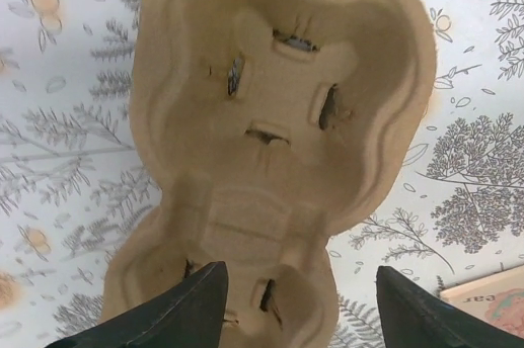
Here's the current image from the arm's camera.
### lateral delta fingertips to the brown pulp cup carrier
Left by 9 millimetres

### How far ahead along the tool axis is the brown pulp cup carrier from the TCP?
About 84 millimetres

